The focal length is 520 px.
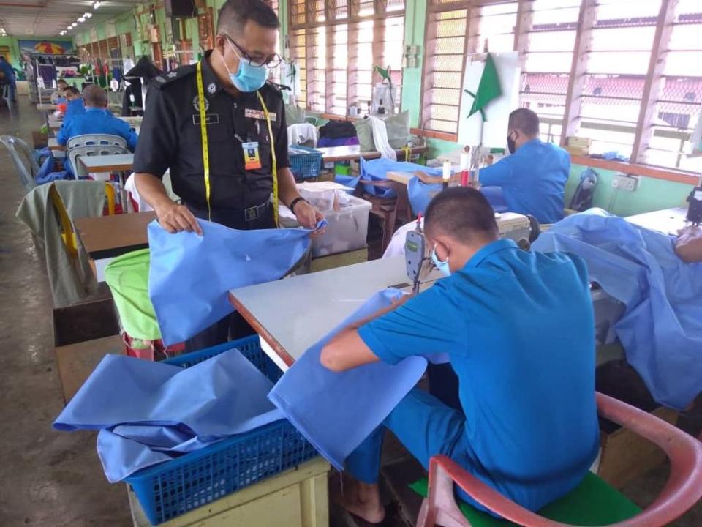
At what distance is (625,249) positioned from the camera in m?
1.98

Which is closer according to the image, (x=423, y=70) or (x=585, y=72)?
(x=585, y=72)

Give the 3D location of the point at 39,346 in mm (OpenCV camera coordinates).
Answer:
(-1784, 476, 3010)

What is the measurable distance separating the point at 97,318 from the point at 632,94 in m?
4.13

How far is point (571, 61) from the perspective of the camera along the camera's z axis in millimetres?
4496

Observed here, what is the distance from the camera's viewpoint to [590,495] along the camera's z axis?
1242 millimetres

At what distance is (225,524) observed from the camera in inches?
52.3

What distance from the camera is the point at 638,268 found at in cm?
189

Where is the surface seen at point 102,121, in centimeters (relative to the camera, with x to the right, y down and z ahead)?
(-228, -129, 480)

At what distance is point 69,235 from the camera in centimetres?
311

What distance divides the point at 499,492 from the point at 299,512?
602 millimetres

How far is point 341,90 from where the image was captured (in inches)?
313

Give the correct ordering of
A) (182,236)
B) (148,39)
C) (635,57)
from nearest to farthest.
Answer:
(182,236) < (635,57) < (148,39)

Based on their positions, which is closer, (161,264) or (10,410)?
(161,264)

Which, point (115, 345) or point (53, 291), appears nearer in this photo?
point (115, 345)

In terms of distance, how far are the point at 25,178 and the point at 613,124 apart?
15.4 feet

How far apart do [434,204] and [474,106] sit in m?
2.88

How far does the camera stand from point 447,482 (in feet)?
3.76

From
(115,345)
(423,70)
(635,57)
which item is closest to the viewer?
(115,345)

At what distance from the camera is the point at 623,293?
1905 mm

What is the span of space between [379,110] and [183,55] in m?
6.86

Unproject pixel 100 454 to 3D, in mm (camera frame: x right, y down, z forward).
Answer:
(-565, 430, 1184)

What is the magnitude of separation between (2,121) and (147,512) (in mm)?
14943
